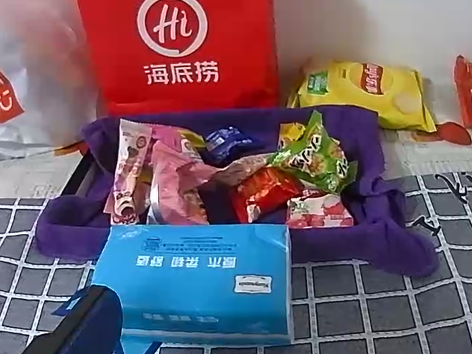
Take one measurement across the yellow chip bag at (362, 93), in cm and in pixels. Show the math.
Actual size ≈ 17.3 cm
Endpoints: (296, 86), (426, 101)
Apparent size = √((426 − 296)² + (101 − 86)²) = 131 px
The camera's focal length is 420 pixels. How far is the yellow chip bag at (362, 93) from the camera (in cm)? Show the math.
Depth = focal length × actual size / apparent size = 420 × 17.3 / 131 = 55.5 cm
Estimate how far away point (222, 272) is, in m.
0.298
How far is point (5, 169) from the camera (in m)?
0.499
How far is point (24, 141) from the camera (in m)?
0.502
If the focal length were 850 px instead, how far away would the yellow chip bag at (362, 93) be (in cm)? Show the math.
Depth = focal length × actual size / apparent size = 850 × 17.3 / 131 = 112.3 cm
